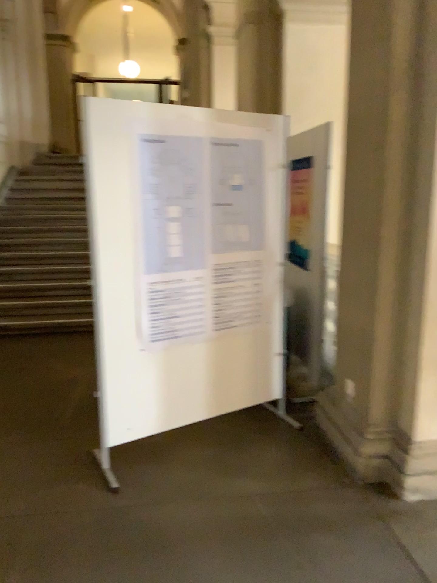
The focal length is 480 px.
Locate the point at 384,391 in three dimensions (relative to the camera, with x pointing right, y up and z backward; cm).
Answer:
(87, -54, -254)

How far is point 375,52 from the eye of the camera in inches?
94.7

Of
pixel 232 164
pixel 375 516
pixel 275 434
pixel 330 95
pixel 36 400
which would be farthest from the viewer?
pixel 330 95

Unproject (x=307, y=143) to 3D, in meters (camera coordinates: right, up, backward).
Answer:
(0.74, 1.23, -4.07)

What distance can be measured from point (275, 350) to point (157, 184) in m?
1.33

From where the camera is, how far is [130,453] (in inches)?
109

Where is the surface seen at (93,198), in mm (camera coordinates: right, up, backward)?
(-619, 450, -2367)

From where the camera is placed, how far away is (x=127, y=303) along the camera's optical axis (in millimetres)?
2551

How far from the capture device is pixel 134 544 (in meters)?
2.07

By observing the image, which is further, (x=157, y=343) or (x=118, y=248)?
(x=157, y=343)

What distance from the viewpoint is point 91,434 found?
3.01 m

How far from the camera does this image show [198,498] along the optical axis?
2387 mm

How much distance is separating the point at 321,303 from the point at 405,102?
1.67 meters

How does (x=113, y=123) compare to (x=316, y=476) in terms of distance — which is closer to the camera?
(x=113, y=123)

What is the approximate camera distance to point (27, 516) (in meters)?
2.26

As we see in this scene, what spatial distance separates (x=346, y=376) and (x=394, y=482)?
0.65 meters

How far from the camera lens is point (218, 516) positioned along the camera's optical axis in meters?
2.25

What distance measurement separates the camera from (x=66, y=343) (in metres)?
4.95

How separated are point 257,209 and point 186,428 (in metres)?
1.44

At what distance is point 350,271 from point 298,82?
2.64m

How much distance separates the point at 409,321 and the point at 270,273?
2.98ft

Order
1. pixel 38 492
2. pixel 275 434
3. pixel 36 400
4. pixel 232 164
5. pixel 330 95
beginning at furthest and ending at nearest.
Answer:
1. pixel 330 95
2. pixel 36 400
3. pixel 275 434
4. pixel 232 164
5. pixel 38 492

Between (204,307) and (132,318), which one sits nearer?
(132,318)
